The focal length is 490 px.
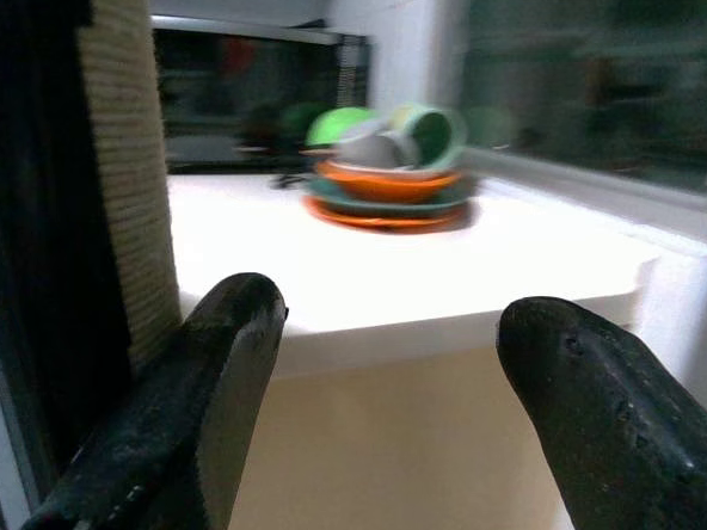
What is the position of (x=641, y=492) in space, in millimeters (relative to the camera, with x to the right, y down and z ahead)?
(36, 28, 60)

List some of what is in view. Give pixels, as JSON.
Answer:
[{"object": "white worktop", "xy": [453, 273]}]

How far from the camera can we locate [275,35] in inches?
37.18

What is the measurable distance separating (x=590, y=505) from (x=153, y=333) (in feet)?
0.23

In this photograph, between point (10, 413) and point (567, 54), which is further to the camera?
point (567, 54)

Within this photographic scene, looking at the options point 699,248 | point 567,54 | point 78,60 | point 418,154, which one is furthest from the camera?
point 567,54

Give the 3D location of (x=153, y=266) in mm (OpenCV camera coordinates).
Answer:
(-31, 0, 74)

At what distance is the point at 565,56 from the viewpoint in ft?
2.88

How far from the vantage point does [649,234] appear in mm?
535

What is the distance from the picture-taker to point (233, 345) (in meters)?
0.07

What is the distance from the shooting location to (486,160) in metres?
0.85

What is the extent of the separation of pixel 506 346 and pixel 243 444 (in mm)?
56

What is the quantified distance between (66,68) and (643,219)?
2.056ft

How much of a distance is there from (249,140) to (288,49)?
0.20 m

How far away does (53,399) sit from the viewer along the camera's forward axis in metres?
0.07

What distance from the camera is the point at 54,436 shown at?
0.07m

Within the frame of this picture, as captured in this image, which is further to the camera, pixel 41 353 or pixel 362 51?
pixel 362 51

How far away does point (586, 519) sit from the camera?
74 mm
